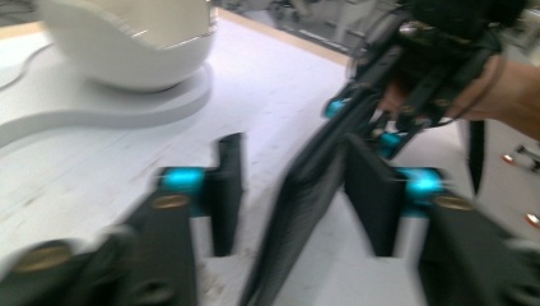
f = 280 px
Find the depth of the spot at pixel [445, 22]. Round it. 18 cm
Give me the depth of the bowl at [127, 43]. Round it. 20 cm
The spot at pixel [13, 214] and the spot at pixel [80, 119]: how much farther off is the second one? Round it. 6 cm
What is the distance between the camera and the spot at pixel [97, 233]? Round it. 16 cm
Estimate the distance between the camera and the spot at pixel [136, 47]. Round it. 20 cm
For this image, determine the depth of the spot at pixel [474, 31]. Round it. 17 cm
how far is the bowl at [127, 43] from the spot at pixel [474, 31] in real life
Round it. 23 cm
